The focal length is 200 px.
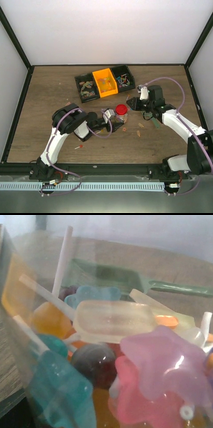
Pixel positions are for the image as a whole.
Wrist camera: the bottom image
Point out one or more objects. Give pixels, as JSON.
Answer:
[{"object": "clear jar", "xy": [123, 324]}, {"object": "glass", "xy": [123, 280]}]

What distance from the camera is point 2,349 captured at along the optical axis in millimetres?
157

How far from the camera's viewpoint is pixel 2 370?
141mm

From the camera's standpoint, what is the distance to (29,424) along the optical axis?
8.1cm

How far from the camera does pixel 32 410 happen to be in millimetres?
79

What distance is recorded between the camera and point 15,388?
131mm

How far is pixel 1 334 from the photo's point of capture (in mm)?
172

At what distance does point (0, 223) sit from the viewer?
52.1 cm
